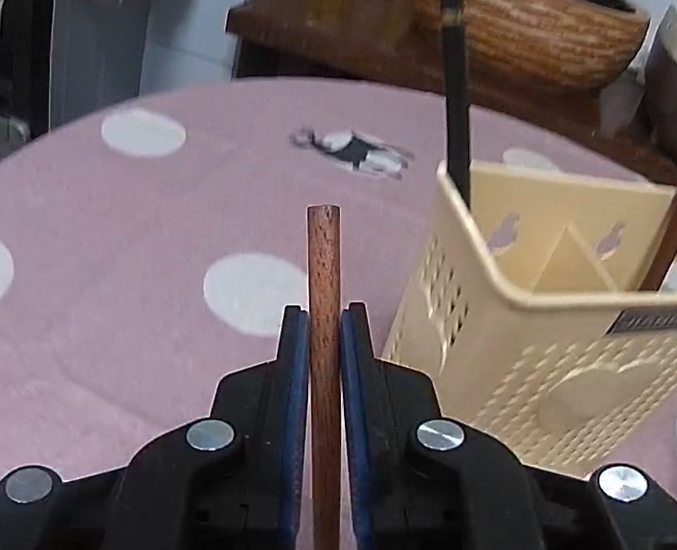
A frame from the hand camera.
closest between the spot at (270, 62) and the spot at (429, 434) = The spot at (429, 434).
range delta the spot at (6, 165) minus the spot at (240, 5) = -14.9 inches.
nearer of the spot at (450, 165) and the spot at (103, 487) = The spot at (103, 487).
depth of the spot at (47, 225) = 13.7 inches.
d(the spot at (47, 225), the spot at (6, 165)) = 3.1 inches.
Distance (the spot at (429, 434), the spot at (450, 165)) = 5.4 inches.
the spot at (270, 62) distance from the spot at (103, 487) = 33.2 inches.
